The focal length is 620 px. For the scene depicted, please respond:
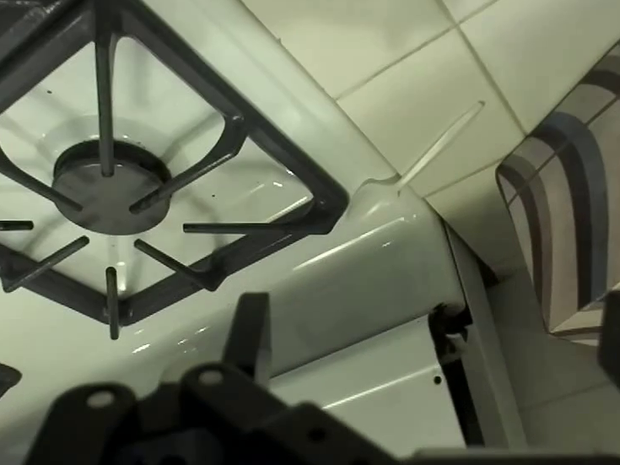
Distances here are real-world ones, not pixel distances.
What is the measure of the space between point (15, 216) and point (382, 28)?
12.34 inches

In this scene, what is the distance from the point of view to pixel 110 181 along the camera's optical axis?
431 mm

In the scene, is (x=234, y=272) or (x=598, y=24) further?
(x=234, y=272)

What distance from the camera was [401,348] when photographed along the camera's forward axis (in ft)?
1.270

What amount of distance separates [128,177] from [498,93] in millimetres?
250

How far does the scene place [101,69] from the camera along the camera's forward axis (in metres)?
0.345

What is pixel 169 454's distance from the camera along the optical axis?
0.369ft

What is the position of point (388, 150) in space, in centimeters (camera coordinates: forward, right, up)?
(40.9, 5.2, 5.4)

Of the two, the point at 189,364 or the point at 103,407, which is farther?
the point at 189,364

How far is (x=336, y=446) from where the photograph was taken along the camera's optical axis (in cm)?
8.9

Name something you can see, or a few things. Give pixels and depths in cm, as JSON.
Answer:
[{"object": "box", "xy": [618, 186], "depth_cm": 31.9}]

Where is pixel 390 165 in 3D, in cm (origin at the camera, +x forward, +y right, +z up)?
(42.6, 5.6, 4.6)

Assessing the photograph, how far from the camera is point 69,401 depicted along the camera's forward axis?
0.107m

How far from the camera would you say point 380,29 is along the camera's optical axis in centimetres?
33.7

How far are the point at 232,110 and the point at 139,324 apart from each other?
27.1 cm

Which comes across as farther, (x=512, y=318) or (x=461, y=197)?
(x=512, y=318)

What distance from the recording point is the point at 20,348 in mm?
602

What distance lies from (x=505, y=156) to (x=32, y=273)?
0.361 meters
